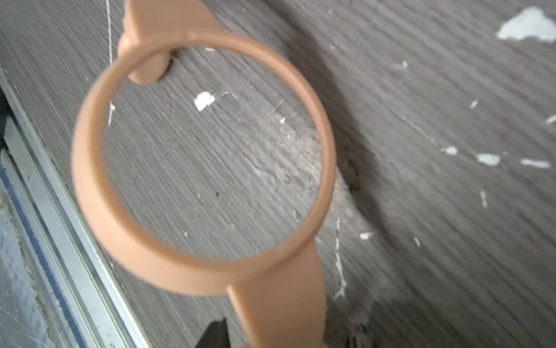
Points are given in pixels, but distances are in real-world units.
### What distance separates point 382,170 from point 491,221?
2.8 cm

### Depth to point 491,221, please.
7.6 cm

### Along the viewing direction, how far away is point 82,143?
7.2 cm

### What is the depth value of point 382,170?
9.0 cm

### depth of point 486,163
7.4 cm

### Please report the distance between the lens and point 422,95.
8.1 cm

